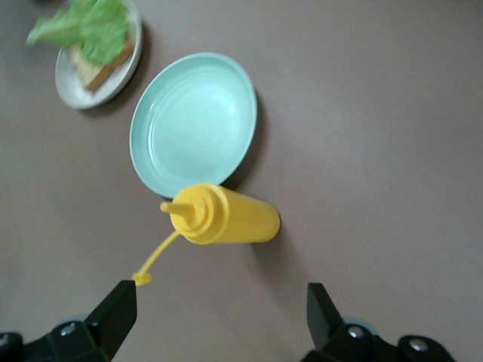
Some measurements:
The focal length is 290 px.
Distance and direction, both horizontal and vertical, from the gripper's aim to the mint green plate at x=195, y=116? No need to be exact.
0.05 m left and 0.12 m up, roughly.
Suppose you drive the end effector forward by 0.35 m. Would you still come up short of the mint green plate? Return a boolean.
false
